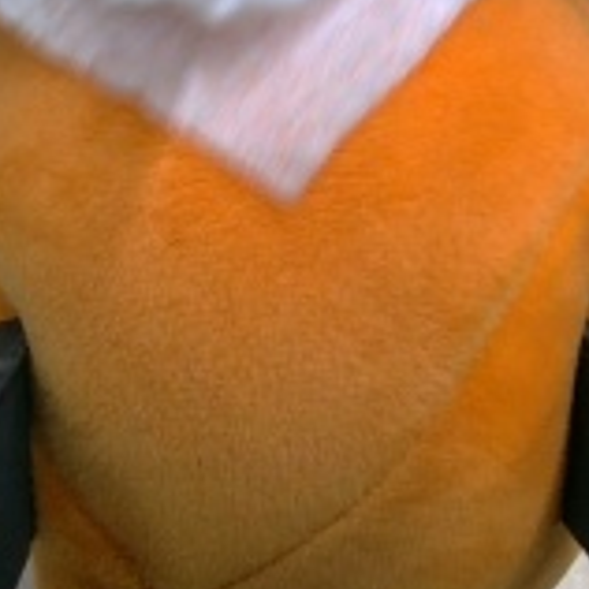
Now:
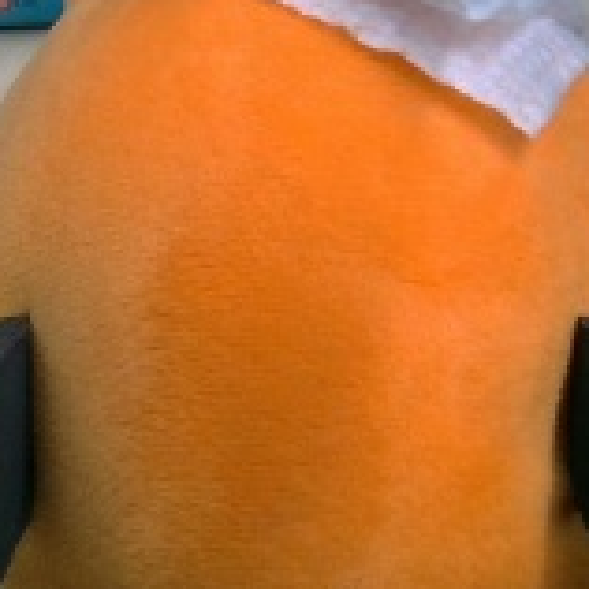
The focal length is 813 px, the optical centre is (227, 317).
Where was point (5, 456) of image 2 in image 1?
on the gripper
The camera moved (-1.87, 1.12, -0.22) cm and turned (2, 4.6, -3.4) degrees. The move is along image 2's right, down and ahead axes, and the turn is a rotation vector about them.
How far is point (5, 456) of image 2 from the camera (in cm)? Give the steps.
Same point in image 1: it moves with the camera, so can't triangulate
Depth ≈ 8.3 cm
